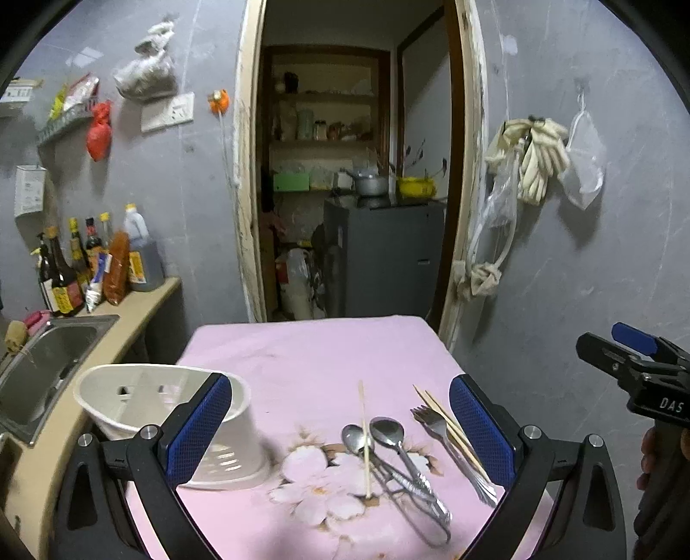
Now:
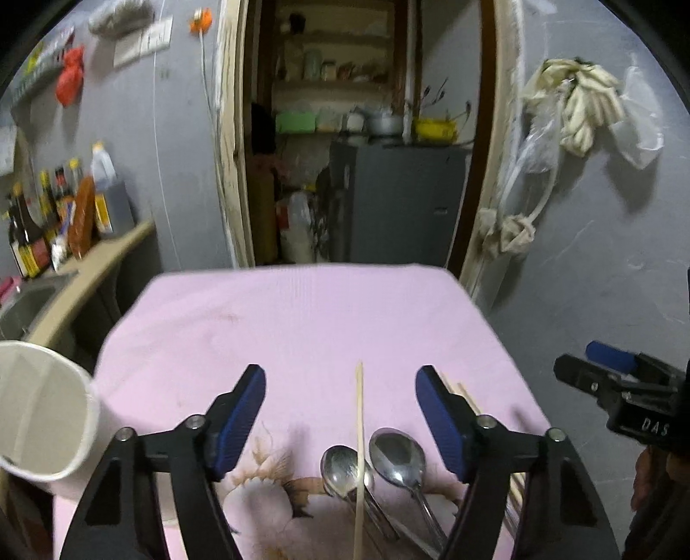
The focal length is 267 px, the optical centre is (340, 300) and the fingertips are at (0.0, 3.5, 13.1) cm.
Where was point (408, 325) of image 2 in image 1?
[393, 356]
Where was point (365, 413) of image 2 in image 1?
[366, 407]
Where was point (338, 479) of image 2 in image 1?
[352, 443]
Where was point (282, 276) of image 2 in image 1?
[304, 327]
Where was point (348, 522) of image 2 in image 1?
[361, 468]
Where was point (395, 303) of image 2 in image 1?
[383, 342]
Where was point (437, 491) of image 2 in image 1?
[414, 451]
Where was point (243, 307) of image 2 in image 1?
[280, 349]
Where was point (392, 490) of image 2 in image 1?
[385, 450]
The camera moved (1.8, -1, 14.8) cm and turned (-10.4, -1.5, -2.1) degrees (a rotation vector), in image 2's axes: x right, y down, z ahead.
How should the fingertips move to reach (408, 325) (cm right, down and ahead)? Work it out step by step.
Match in image 1: (393, 356)
Lens distortion: too large to triangulate
Depth ≈ 28.9 cm
Right of the camera ≈ 7.5 cm
Down from the camera ≈ 2.8 cm
Offset = (right, down, depth) − fingertips = (7.5, 2.8, 28.9) − (0.0, 3.5, 13.1) = (7.5, -0.7, 15.8) cm
Between the fingers? no
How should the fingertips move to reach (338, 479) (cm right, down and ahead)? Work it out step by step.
Match in image 1: (352, 443)
Lens distortion: too large to triangulate
Depth ≈ 15.4 cm
Right of the camera ≈ -0.2 cm
Down from the camera ≈ 12.4 cm
Offset = (right, down, depth) − fingertips = (-0.2, 12.4, 15.4) − (0.0, 3.5, 13.1) = (-0.2, 8.9, 2.3) cm
Between the fingers? no
